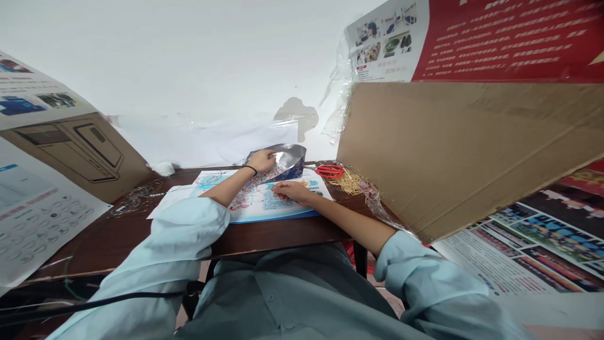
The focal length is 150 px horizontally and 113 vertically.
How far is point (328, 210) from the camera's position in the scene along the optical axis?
0.33 metres

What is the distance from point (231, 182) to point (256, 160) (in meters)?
0.11

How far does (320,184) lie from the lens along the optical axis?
1.611 ft

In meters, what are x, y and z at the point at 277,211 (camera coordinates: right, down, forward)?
(-0.058, 0.139, 0.386)

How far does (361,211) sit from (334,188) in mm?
116

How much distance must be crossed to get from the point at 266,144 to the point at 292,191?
0.27m

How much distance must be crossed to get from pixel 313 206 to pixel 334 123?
0.38 meters

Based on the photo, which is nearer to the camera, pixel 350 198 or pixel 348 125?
pixel 350 198

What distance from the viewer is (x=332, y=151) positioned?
0.61m

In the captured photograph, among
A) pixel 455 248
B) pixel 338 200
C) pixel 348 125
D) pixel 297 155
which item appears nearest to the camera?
pixel 455 248

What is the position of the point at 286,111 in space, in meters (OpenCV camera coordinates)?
(-0.041, -0.245, 0.470)

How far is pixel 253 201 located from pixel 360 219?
275 millimetres

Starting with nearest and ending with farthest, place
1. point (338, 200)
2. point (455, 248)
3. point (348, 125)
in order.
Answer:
point (455, 248)
point (338, 200)
point (348, 125)

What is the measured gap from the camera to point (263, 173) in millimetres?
524

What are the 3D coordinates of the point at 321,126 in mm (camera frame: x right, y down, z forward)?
(76, -204, 527)

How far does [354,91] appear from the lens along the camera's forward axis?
1.397ft

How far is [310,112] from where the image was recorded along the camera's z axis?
0.48m

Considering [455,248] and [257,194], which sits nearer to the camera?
[455,248]

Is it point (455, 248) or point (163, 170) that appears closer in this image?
point (455, 248)

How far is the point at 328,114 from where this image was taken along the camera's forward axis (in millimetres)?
493

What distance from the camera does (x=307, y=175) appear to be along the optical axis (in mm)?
534

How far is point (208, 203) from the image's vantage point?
0.845 feet

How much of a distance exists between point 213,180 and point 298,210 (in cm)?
32.0
